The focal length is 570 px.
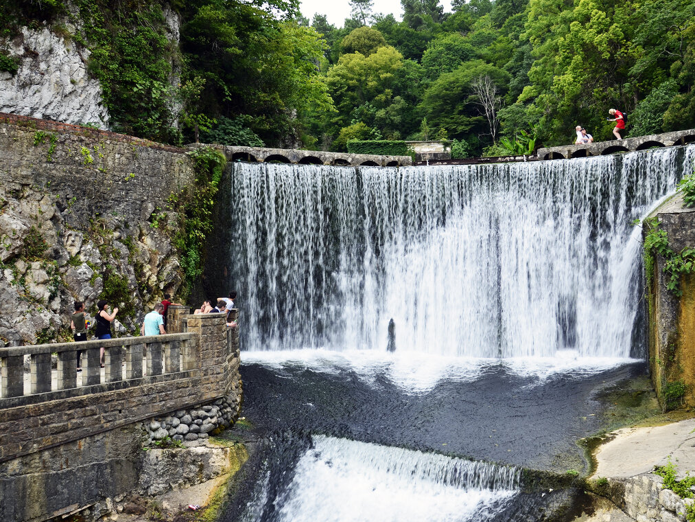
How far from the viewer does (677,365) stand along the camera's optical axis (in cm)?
987

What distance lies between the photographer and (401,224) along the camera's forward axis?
18.2 metres

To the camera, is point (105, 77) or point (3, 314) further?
point (105, 77)

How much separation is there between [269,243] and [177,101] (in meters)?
5.52

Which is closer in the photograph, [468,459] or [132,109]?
[468,459]

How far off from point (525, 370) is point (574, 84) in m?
16.4

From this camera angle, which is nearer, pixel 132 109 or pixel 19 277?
pixel 19 277

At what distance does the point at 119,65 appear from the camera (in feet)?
55.7

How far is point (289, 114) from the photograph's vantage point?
86.6 feet

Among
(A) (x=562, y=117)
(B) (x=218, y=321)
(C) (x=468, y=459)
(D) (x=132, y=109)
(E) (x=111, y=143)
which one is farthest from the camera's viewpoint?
(A) (x=562, y=117)

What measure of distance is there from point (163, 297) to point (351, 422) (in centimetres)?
665

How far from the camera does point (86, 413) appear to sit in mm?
8689

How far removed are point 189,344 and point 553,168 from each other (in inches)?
454

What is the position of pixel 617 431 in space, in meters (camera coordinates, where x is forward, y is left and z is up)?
(9.36, -4.47, -2.83)

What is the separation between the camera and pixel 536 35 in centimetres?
3245

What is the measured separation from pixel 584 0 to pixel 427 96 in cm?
1577

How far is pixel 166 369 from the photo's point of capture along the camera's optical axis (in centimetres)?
991

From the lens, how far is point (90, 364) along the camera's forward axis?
8.78 m

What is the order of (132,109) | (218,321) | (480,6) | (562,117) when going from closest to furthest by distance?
(218,321)
(132,109)
(562,117)
(480,6)

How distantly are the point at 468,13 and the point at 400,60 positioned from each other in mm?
19041

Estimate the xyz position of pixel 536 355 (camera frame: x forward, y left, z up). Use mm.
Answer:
(15978, -5338, -2659)

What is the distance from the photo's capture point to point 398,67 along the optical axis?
44181mm

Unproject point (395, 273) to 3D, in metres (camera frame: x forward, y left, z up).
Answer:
(18.14, -1.53, -0.40)
